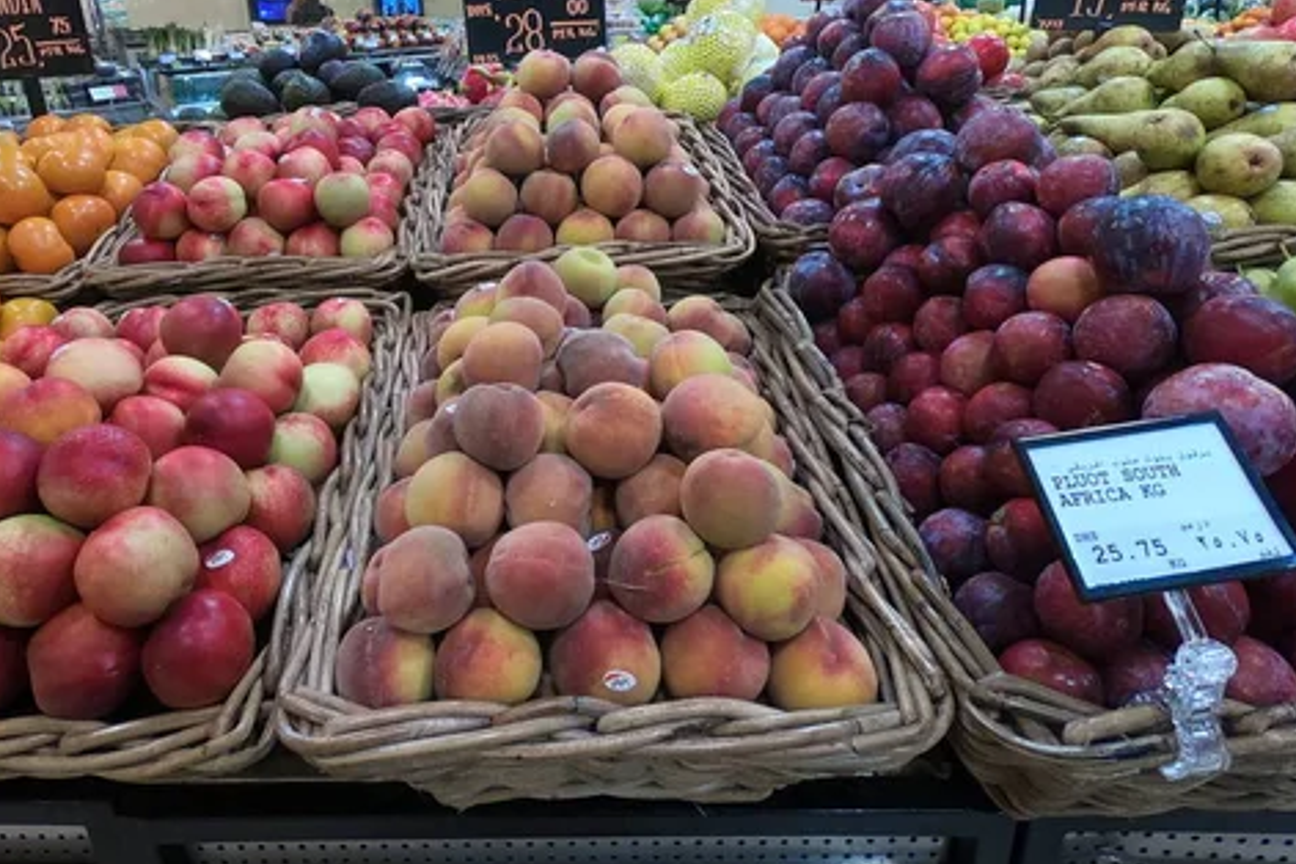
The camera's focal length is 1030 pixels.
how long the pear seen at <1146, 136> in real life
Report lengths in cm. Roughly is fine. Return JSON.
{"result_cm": 12}

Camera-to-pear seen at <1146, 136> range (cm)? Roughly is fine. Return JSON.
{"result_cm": 86}

